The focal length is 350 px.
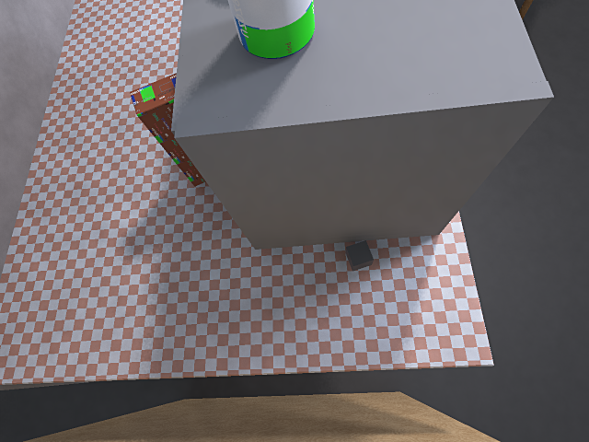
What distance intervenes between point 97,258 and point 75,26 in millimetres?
573

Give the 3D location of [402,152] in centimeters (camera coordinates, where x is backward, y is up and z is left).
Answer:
(-31.7, 6.1, -9.7)

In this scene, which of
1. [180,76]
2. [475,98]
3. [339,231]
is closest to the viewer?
[475,98]

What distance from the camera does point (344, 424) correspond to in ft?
2.22

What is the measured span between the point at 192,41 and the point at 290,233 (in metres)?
0.27

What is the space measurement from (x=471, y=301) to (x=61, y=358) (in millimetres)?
610

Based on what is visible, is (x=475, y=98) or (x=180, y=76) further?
(x=180, y=76)

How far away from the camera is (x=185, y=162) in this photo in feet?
1.81

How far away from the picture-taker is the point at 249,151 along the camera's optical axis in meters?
0.30

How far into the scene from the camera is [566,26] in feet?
5.77

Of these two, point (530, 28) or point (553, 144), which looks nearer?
point (553, 144)

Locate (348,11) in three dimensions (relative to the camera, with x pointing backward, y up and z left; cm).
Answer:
(-31.1, 18.3, -4.7)

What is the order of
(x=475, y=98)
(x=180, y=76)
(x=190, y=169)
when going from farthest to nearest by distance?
(x=190, y=169)
(x=180, y=76)
(x=475, y=98)

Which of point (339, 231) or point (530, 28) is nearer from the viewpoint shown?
point (339, 231)

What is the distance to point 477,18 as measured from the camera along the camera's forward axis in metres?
0.29

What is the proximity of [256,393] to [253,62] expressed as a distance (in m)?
1.27

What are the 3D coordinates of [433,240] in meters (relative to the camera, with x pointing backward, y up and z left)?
(-0.540, -0.030, -0.211)

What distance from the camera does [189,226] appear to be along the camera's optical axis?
0.59m

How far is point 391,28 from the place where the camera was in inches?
11.75

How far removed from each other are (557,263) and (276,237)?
1338mm

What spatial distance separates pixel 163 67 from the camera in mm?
729

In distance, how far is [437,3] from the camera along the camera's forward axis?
0.30 meters

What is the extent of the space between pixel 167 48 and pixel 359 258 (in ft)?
1.97
